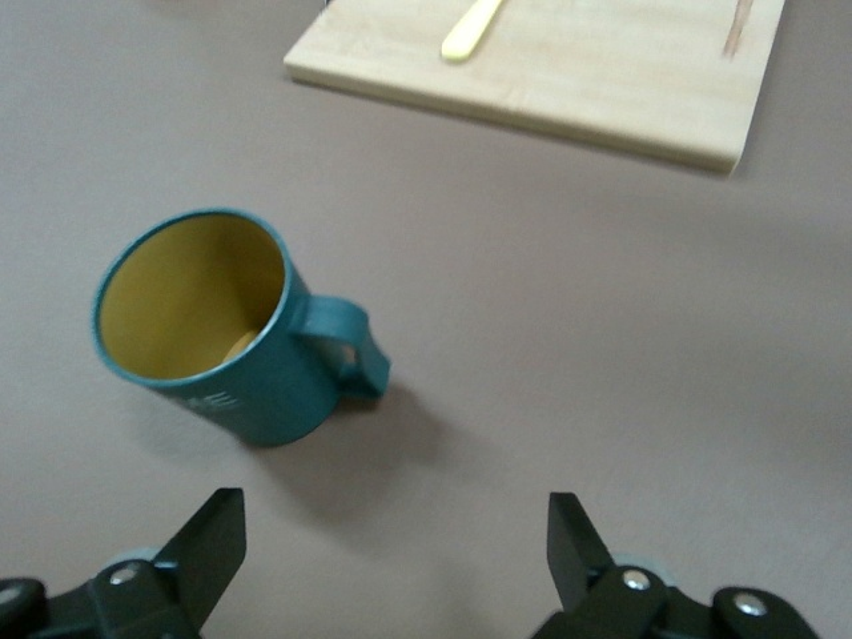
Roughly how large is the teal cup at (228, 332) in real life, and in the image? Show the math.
True size: about 11.8 cm
Edge pixels: (132, 244), (323, 419)
Size in the image = sqrt((323 - 132)^2 + (419 - 244)^2) = 259 px
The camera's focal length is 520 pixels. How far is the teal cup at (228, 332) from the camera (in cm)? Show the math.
Depth = focal length * true size / size in the image = 520 * 11.8 / 259 = 23.7 cm
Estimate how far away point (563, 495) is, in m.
0.14
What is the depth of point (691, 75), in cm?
33.4
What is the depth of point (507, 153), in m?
0.34
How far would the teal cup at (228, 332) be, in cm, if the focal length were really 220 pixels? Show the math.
Depth = focal length * true size / size in the image = 220 * 11.8 / 259 = 10.0 cm
